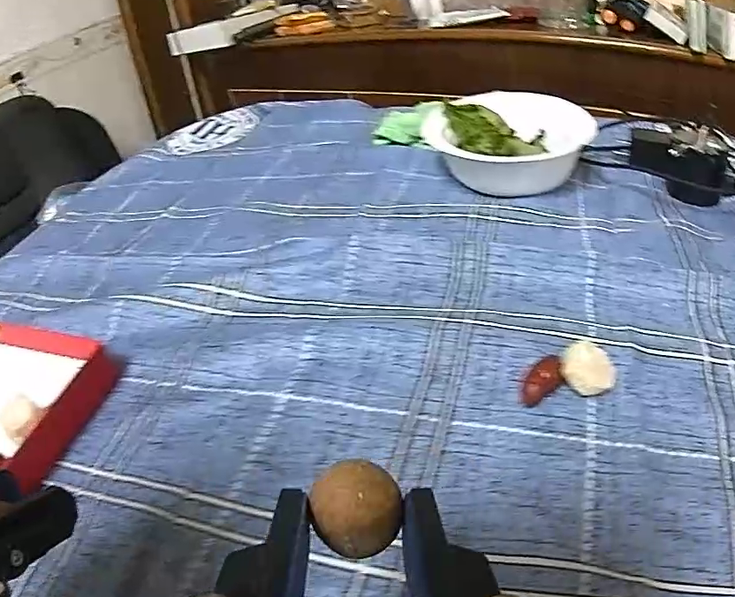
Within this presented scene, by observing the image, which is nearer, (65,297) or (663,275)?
(663,275)

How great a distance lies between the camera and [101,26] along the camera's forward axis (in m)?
1.391

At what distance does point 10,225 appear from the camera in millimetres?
1085

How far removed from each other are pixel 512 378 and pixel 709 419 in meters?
0.106

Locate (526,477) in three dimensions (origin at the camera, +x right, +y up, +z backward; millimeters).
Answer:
(69, -75, -218)

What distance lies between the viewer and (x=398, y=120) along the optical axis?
1.926ft

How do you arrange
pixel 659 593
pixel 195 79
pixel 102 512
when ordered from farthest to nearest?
pixel 195 79 > pixel 102 512 > pixel 659 593

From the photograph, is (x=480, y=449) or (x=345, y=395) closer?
(x=480, y=449)

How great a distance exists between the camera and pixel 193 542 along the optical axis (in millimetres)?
209

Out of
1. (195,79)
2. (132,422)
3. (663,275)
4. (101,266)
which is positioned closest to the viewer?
(132,422)

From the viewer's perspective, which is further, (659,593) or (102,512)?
(102,512)

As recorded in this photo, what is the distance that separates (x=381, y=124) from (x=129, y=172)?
1.030 ft

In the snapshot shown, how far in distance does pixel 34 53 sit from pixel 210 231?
4.292 feet

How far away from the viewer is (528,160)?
390 millimetres

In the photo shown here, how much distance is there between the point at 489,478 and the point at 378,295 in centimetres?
15.3

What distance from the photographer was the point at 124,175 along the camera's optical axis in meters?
0.624

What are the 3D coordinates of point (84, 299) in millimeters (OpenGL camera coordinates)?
(-228, 4, -399)

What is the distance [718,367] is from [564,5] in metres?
0.685

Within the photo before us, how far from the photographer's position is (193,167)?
607 mm

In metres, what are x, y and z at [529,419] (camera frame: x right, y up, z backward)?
(0.077, -0.056, -0.245)

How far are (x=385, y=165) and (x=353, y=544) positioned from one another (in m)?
0.451

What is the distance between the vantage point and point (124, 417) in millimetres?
281

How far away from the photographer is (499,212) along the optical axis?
0.417 meters
